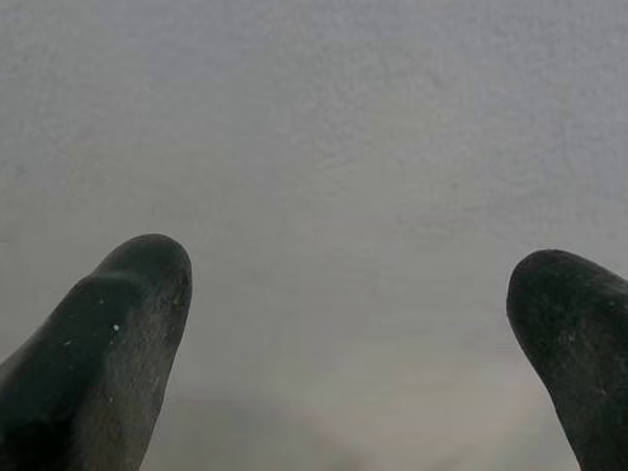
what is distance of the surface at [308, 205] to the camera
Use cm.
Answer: 26.2 cm
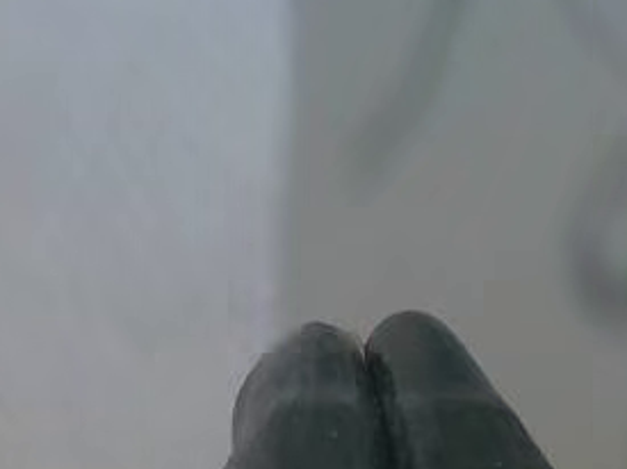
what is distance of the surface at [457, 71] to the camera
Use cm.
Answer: 18.9 cm
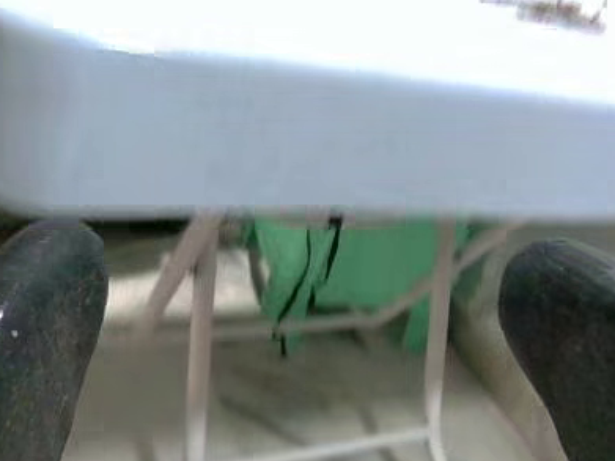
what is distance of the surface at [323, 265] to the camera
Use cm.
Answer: 102.1 cm
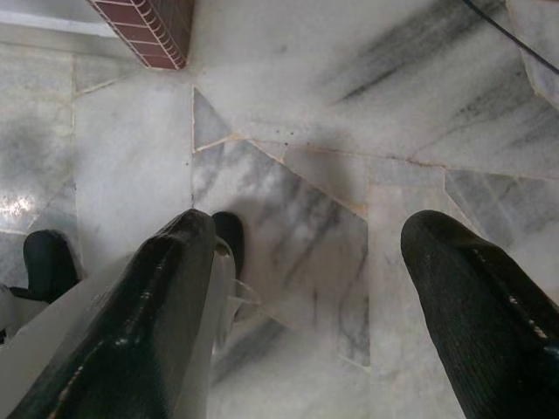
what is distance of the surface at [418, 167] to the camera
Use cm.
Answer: 63.7 cm
